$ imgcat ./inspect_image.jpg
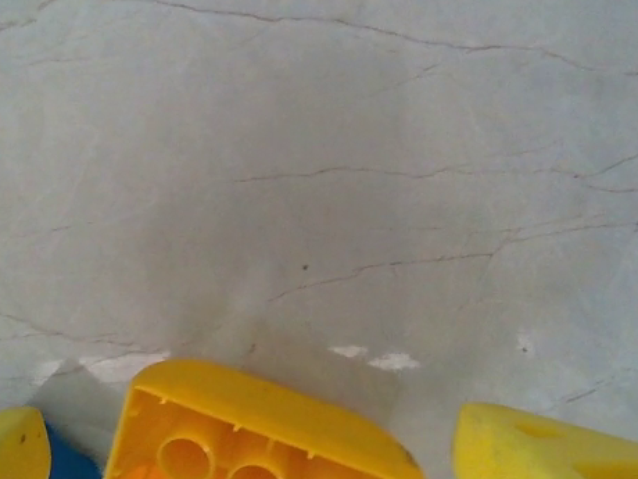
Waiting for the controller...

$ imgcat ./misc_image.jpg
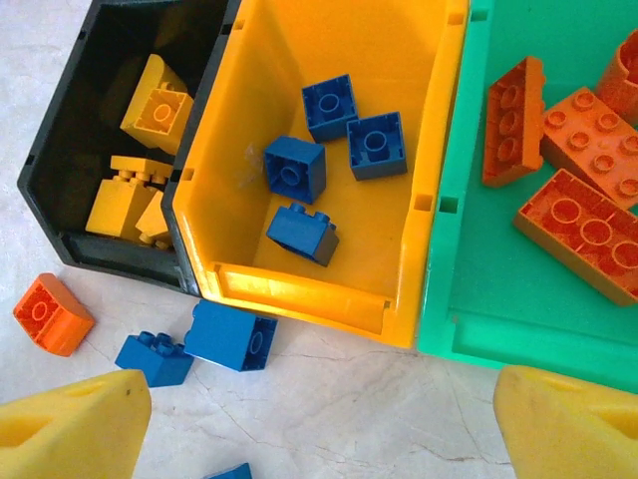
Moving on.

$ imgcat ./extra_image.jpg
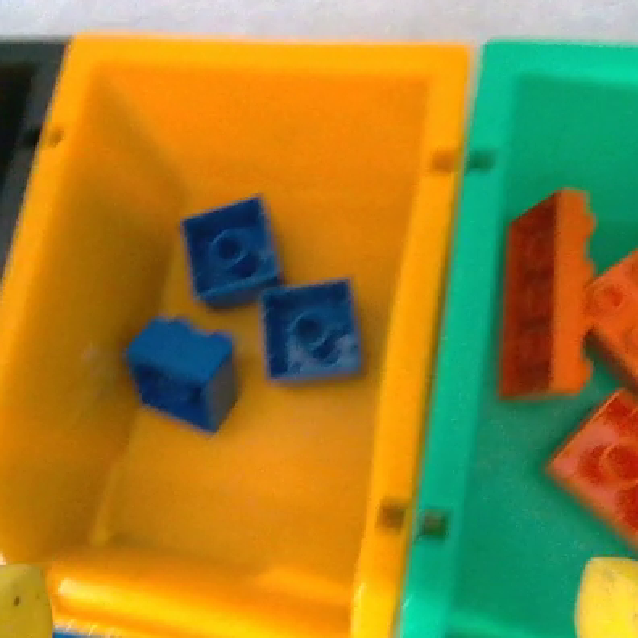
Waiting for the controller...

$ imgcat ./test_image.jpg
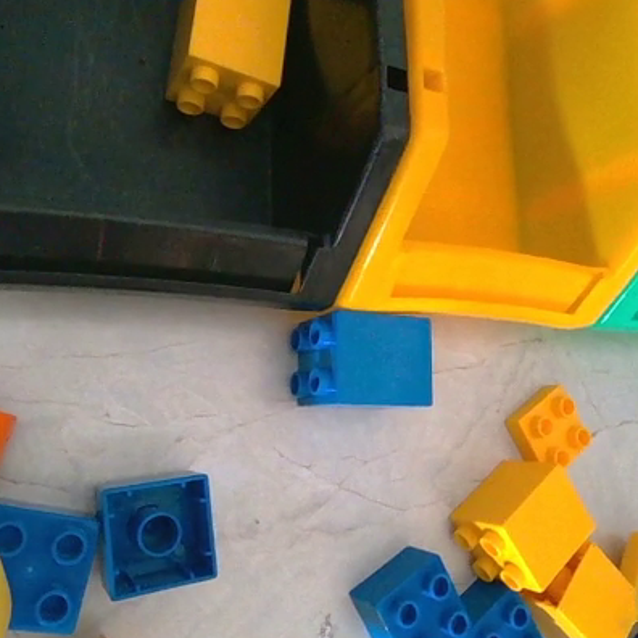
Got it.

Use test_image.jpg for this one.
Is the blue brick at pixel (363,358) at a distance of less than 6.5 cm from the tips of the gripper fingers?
no

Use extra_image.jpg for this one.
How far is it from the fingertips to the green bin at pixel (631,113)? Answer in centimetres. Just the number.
14.8

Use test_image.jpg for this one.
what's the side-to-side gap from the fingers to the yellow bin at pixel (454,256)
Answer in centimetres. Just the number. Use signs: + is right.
+4.7

